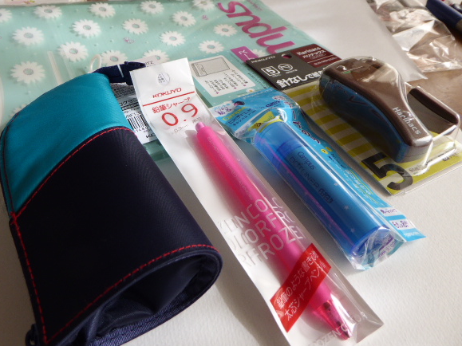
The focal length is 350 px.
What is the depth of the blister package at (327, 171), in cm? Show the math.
Opposite edges: (240, 97), (392, 254)
Physical size ≈ 14.4 cm
Size in the image = √((392 − 240)² + (254 − 97)²) = 219 px
Distance from the camera = focal length × physical size / size in the image = 350 × 14.4 / 219 = 23.0 cm
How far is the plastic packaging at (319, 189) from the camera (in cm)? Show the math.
Opposite edges: (237, 97), (391, 254)
Physical size ≈ 14.5 cm
Size in the image = √((391 − 237)² + (254 − 97)²) = 220 px
Distance from the camera = focal length × physical size / size in the image = 350 × 14.5 / 220 = 23.1 cm
